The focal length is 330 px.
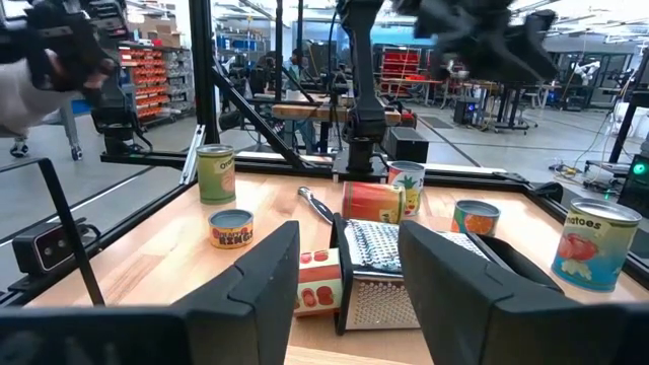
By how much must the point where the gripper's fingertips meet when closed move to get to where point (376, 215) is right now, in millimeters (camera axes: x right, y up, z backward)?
(75, -37, -424)

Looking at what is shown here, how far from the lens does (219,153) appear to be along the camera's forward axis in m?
0.57

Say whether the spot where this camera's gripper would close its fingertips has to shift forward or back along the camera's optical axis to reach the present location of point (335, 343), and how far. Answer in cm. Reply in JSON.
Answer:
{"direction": "forward", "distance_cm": 20.4}

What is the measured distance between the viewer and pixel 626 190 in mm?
3239

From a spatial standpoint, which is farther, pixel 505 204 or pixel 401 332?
pixel 505 204

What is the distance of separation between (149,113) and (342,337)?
4.63 m

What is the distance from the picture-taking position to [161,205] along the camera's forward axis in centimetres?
59.5

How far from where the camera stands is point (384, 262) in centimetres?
32.3

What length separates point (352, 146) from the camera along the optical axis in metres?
0.76

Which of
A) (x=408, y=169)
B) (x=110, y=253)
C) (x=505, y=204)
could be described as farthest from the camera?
(x=505, y=204)

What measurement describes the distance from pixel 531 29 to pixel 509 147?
15.076 ft

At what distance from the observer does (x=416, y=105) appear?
18.583 feet

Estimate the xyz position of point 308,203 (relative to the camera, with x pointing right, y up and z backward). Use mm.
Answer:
(-28, -42, -616)

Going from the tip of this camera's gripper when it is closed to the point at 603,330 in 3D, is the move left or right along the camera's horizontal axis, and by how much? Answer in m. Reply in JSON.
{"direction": "right", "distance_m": 0.023}

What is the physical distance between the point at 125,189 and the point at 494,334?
10.938 feet

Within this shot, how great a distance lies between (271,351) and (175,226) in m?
0.50

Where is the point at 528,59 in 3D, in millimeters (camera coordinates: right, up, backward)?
(245, 146, -391)

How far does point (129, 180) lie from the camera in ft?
10.00

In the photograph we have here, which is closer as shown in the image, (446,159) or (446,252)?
(446,252)

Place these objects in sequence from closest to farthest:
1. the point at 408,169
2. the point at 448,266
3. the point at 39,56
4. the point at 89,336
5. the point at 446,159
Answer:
the point at 89,336
the point at 448,266
the point at 39,56
the point at 408,169
the point at 446,159

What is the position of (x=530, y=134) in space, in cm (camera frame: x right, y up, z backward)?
(323.3, 72.7, -510.6)

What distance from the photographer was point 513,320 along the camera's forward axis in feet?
0.18

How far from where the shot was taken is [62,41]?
35.5cm

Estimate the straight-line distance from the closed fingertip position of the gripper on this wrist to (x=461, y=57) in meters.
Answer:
0.38

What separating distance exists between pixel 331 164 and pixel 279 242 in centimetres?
72.4

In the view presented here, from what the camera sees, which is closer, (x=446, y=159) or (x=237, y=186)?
(x=237, y=186)

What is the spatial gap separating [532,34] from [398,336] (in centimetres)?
38.6
